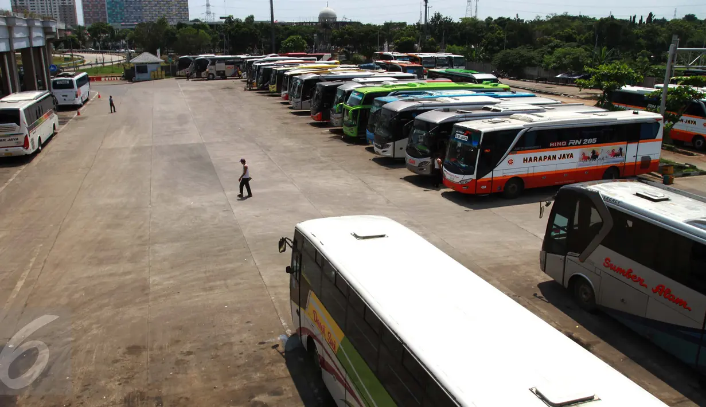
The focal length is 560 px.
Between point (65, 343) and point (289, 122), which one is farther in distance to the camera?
point (289, 122)

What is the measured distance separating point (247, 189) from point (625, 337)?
11718mm

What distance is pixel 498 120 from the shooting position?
711 inches

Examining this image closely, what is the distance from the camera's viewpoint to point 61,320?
32.8 feet

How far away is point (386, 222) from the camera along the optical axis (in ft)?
27.4

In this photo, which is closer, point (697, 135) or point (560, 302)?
point (560, 302)

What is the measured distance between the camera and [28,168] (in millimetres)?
22016

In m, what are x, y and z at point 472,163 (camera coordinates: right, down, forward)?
(3.61, -1.21, 17.03)

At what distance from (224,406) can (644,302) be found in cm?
651

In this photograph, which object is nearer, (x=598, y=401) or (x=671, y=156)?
(x=598, y=401)

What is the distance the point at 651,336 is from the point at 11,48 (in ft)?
121

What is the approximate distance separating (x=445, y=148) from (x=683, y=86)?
1192cm

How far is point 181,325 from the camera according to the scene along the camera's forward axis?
976 centimetres

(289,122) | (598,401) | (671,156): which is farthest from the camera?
(289,122)

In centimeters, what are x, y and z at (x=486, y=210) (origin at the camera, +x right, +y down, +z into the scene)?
(395, 21, 1666)

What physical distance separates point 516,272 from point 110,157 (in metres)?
18.3

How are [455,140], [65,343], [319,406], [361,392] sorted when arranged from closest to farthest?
[361,392], [319,406], [65,343], [455,140]

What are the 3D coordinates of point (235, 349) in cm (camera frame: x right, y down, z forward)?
(-187, 232, 896)

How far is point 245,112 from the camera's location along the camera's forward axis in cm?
3638

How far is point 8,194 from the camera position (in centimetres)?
1845

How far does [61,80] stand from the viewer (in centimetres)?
3803

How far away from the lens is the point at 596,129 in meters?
18.2

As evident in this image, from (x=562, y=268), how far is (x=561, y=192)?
1.43 metres
